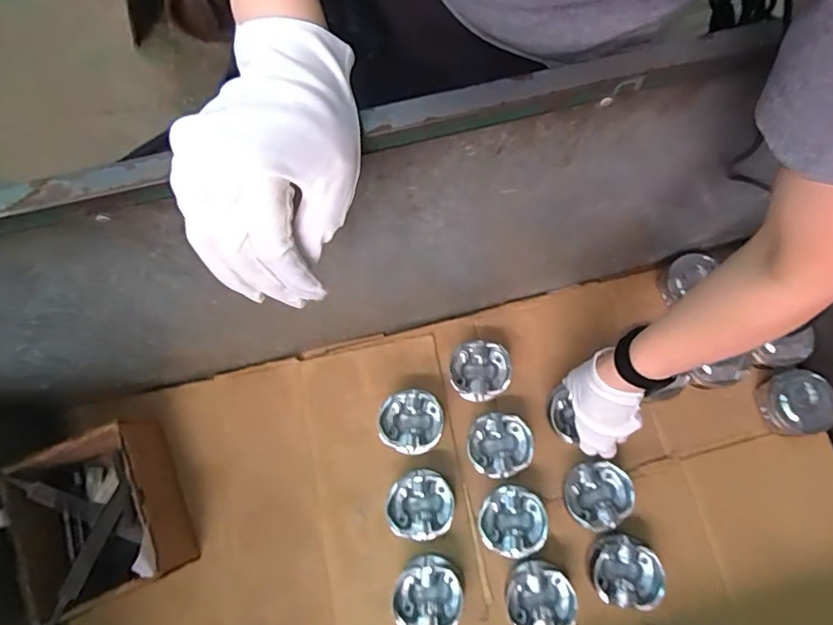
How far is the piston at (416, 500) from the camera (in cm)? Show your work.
Edges: (420, 469), (420, 542)
True size ≈ 9.5 cm
Size in the image = 542 - 469 = 73 px
Focal length ≈ 510 px
Distance = focal length * true size / size in the image = 510 * 9.5 / 73 = 66.4 cm
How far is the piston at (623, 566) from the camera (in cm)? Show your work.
Edges: (625, 533), (625, 609)
True size ≈ 9.7 cm
Size in the image = 609 - 533 = 76 px
Distance = focal length * true size / size in the image = 510 * 9.7 / 76 = 65.1 cm
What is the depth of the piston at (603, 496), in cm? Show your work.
Edges: (598, 460), (598, 533)
True size ≈ 9.8 cm
Size in the image = 533 - 460 = 73 px
Distance = focal length * true size / size in the image = 510 * 9.8 / 73 = 68.5 cm
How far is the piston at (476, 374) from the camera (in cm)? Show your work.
Edges: (448, 370), (512, 370)
True size ≈ 8.9 cm
Size in the image = 512 - 448 = 64 px
Distance = focal length * true size / size in the image = 510 * 8.9 / 64 = 70.9 cm
